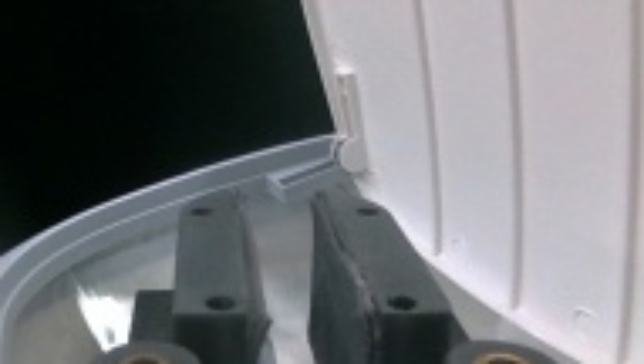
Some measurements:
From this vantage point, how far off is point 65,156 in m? 1.24 m.
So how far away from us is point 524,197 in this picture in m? 0.19 m.
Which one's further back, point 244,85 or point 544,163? Point 244,85.
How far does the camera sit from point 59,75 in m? 1.18 m.
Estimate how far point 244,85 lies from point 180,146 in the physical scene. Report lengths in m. 0.16 m.
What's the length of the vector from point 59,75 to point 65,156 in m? 0.15 m.
